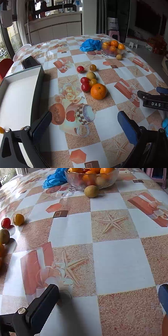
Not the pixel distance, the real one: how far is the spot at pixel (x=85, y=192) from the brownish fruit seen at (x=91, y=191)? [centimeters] Approx. 1.4 cm
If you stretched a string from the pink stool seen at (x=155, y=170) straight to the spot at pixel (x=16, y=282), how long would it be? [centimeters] Approx. 182.4 cm
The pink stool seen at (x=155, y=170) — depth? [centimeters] Approx. 109.9 cm
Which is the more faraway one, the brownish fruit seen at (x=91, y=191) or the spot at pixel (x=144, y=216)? The brownish fruit seen at (x=91, y=191)
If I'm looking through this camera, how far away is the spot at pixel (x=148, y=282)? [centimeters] Approx. 10.7 cm
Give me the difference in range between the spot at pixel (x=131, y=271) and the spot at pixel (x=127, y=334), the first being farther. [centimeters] Approx. 3.6 cm
